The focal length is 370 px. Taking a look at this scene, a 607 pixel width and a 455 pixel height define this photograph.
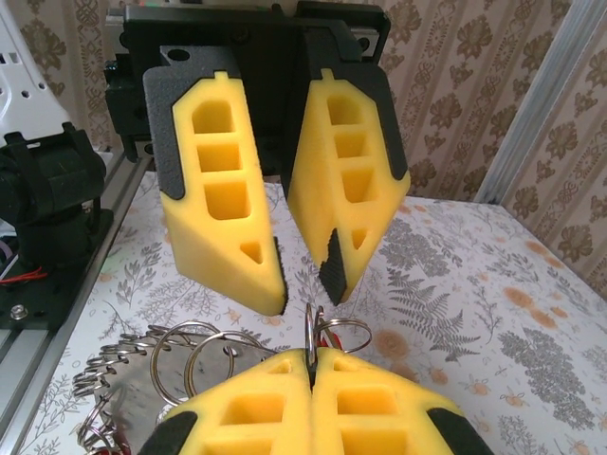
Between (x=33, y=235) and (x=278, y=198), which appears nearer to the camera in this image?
(x=33, y=235)

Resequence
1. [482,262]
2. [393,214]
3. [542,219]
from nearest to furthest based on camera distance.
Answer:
[393,214] < [482,262] < [542,219]

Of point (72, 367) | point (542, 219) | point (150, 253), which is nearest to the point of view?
point (72, 367)

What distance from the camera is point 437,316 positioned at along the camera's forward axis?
45.8 centimetres

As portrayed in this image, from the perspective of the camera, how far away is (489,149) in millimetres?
791

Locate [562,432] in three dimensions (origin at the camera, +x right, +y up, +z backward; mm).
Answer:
(248, -198, -353)

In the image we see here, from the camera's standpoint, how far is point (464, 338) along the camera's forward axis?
1.422 ft

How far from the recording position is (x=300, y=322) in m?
0.408

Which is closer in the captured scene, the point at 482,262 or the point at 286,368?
the point at 286,368

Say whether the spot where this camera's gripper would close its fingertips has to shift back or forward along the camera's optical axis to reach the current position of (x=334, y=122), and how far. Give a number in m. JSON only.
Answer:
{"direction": "forward", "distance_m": 0.026}

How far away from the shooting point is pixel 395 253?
0.556 meters

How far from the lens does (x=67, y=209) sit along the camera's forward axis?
370 millimetres

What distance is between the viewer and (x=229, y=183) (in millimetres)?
95

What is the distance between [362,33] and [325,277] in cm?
9.3

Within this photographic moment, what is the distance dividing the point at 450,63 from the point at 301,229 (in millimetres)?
670

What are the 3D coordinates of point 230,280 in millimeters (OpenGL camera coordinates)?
(-19, -13, -94)

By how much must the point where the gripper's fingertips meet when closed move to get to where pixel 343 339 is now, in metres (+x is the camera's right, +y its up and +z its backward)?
(0.039, -0.086, -0.305)

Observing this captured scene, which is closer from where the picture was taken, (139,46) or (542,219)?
(139,46)

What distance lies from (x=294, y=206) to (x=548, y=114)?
2.561 feet

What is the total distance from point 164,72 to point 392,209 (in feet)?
0.243

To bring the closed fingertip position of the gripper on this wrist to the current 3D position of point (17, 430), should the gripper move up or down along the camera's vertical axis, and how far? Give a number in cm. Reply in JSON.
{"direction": "down", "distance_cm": 11.5}

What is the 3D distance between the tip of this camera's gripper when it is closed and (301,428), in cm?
3.5

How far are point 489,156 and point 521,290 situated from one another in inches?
14.59

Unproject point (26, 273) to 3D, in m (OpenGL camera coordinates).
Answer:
(-0.288, -0.048, -0.376)

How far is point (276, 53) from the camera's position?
125mm

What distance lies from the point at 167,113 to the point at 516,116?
32.46 inches

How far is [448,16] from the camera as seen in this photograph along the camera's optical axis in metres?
0.628
